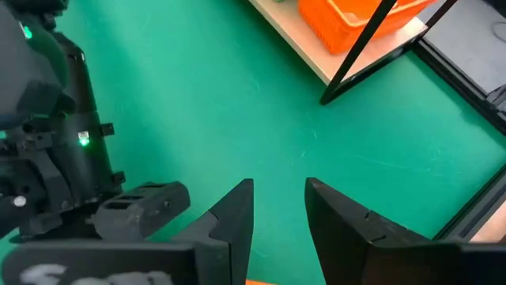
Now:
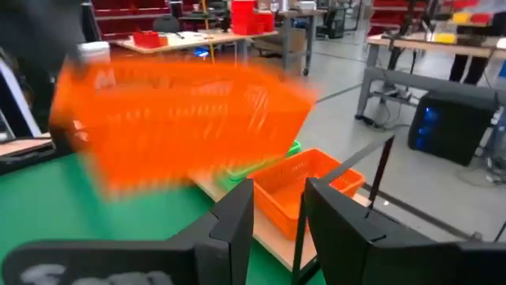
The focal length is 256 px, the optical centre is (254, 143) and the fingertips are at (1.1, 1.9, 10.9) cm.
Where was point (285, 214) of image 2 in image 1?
[343, 20]
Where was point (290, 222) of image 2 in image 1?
[347, 31]
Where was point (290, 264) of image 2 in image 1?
[329, 78]
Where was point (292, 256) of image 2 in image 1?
[334, 71]
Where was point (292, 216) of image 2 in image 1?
[355, 23]
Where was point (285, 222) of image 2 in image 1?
[336, 34]
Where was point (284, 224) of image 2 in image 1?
[335, 35]
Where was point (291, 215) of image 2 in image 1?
[352, 22]
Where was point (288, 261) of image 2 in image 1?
[327, 75]
